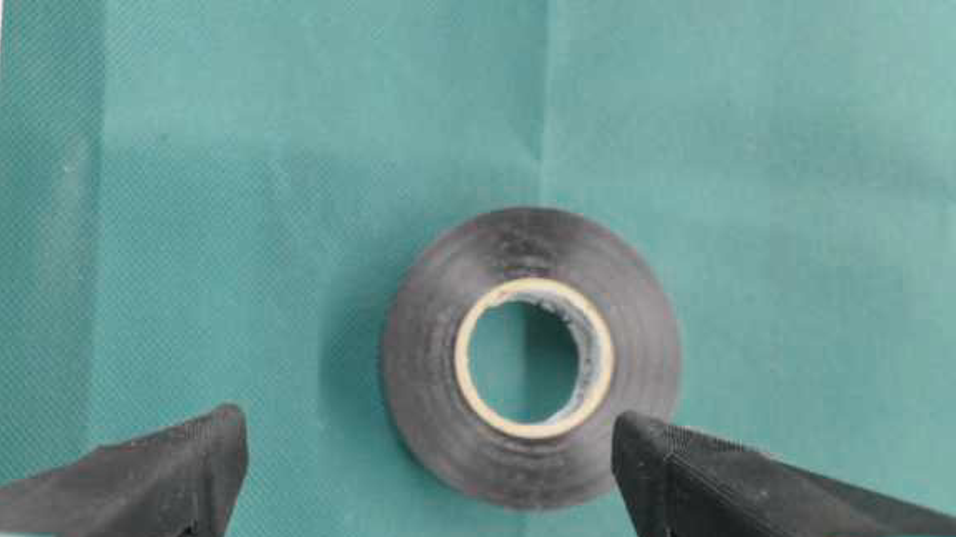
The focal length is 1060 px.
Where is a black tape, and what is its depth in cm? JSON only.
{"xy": [559, 256], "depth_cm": 24.8}
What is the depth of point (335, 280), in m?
0.26
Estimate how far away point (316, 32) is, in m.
0.26
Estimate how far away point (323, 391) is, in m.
0.26
